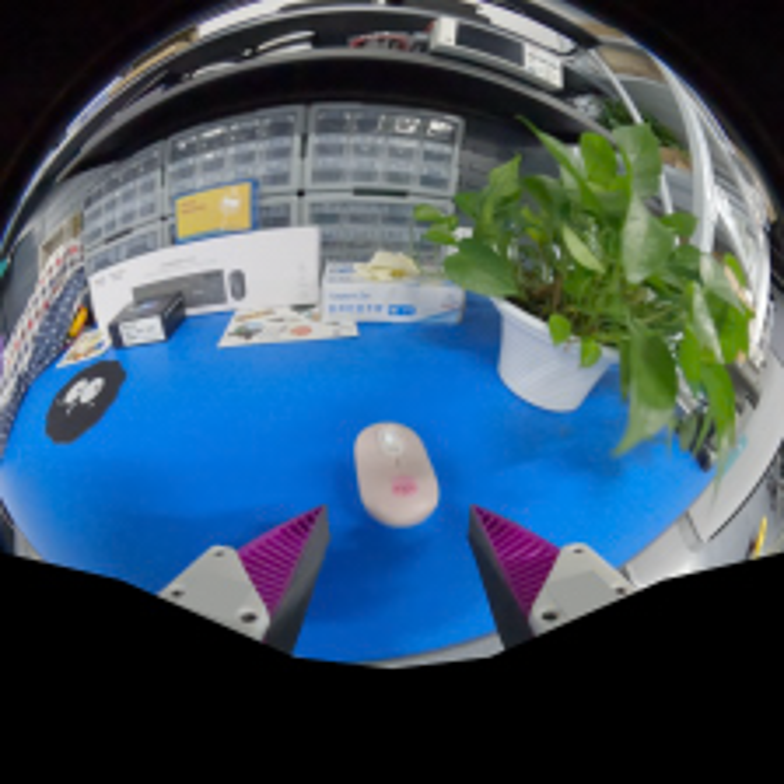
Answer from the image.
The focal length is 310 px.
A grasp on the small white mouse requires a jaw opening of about 6 centimeters.
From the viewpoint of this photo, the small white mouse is 21 centimeters away.
